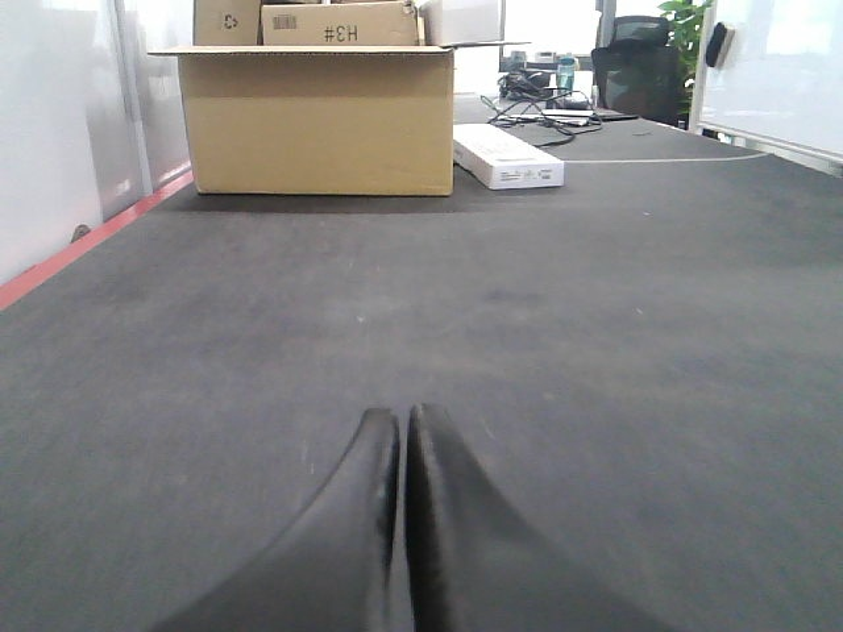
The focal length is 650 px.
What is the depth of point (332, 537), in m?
0.07
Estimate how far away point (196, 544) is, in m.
0.35
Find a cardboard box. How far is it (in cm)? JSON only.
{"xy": [285, 119], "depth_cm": 108.4}
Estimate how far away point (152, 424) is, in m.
0.46
